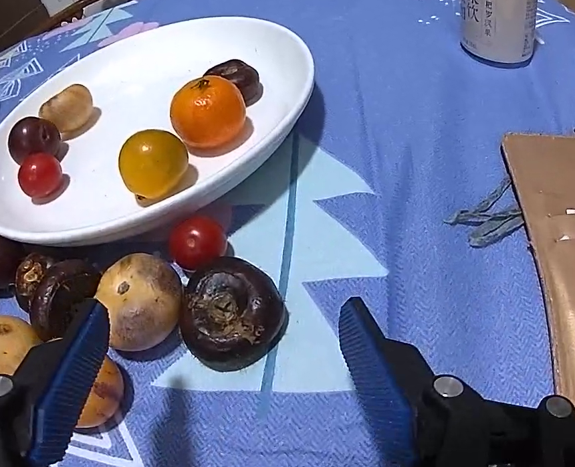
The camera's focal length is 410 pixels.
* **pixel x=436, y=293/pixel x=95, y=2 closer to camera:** Pixel x=436, y=293.
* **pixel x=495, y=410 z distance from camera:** 3.1 in.
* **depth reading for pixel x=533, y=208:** 7.1 in.
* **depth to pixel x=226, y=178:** 7.3 in.
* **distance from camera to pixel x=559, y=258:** 6.3 in.
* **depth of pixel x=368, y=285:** 7.0 in.
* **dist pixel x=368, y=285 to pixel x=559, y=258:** 3.7 in.
